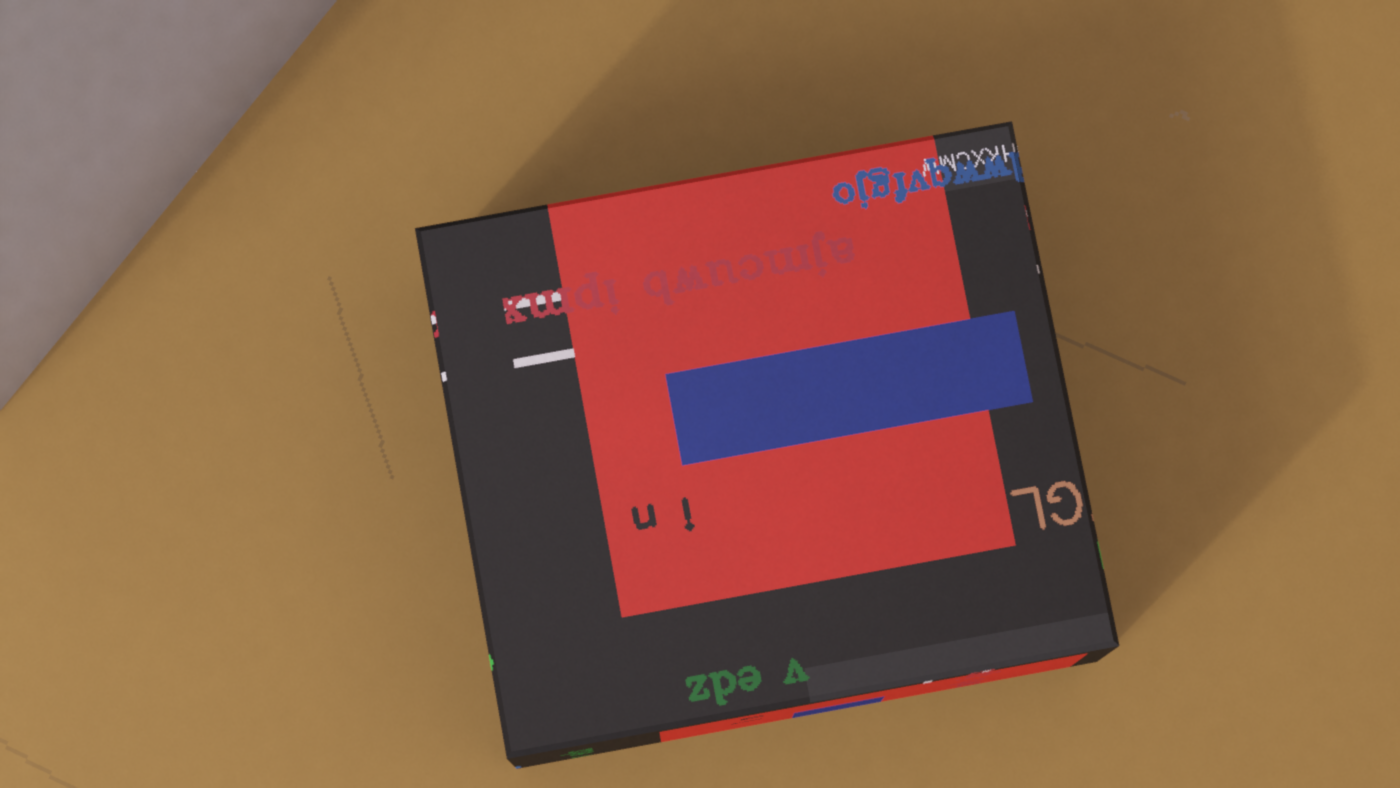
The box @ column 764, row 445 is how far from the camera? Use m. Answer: 0.454
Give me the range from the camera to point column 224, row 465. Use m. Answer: 0.481
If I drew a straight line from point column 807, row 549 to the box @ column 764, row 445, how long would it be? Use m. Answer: 0.015
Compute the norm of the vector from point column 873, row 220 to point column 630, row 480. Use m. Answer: 0.050
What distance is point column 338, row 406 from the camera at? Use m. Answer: 0.483
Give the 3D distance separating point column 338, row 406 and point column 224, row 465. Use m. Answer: 0.019
